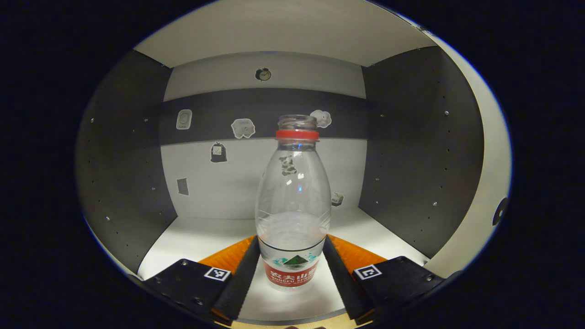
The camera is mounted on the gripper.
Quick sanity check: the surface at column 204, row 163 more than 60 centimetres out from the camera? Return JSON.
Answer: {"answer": false}
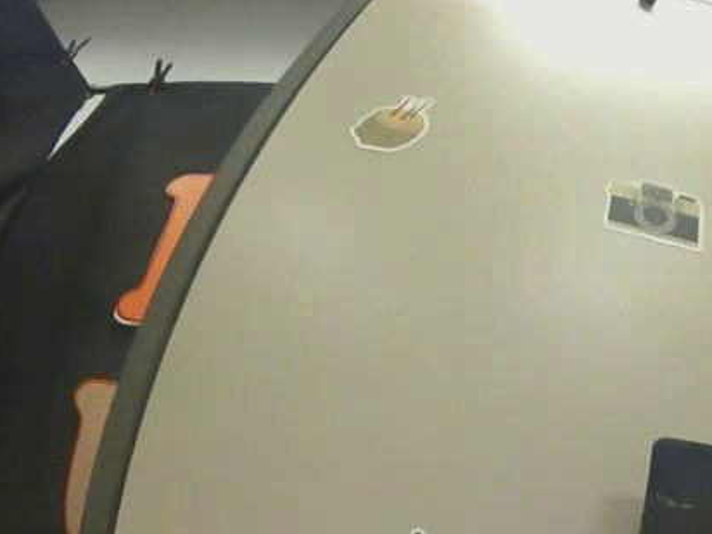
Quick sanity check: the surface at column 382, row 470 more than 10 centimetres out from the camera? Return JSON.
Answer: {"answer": true}
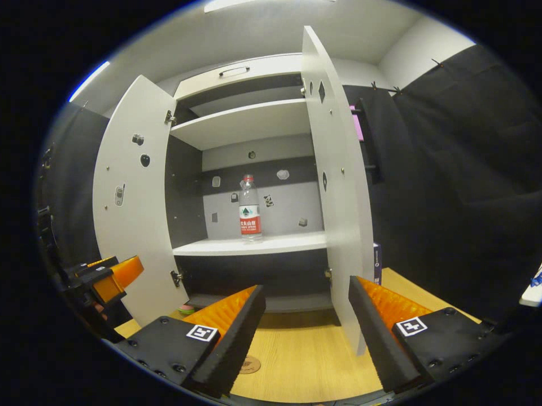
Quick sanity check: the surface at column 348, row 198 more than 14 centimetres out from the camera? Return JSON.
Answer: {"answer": true}
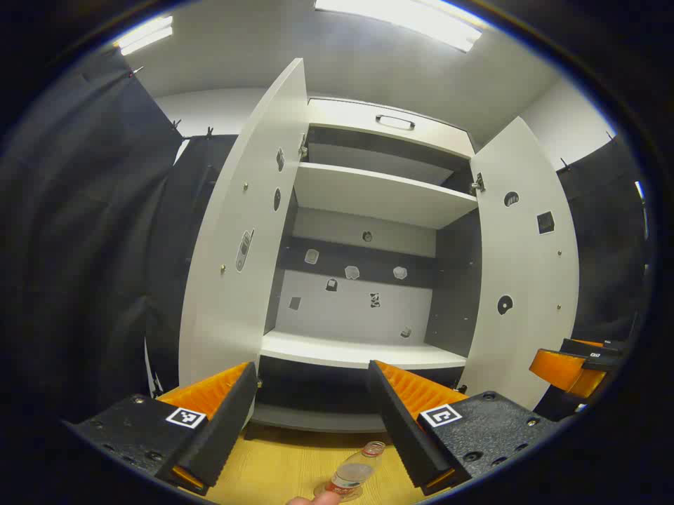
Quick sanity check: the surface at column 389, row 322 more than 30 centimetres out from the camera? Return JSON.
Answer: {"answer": true}
